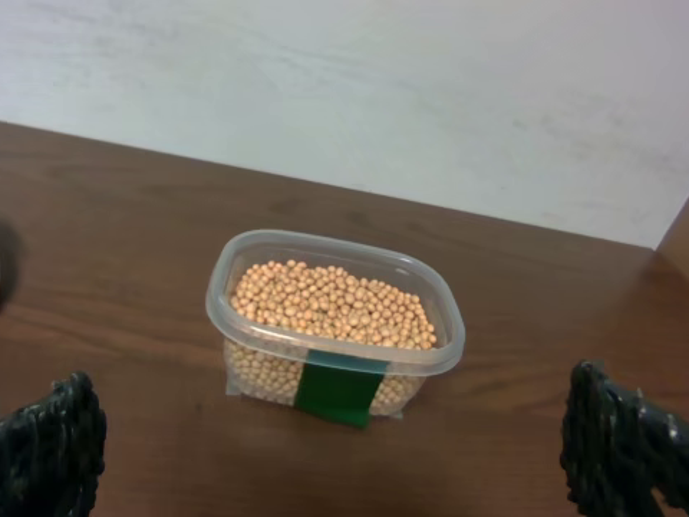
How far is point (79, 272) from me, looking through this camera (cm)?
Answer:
Depth: 36.2 cm.
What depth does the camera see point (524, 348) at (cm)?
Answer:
That's 40.9 cm.
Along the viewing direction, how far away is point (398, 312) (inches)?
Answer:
Depth: 12.6 in.
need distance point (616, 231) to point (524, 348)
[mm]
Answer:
Roughly 382 mm in a straight line.
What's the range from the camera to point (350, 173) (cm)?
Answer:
The depth is 61.3 cm.
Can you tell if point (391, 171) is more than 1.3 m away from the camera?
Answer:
no
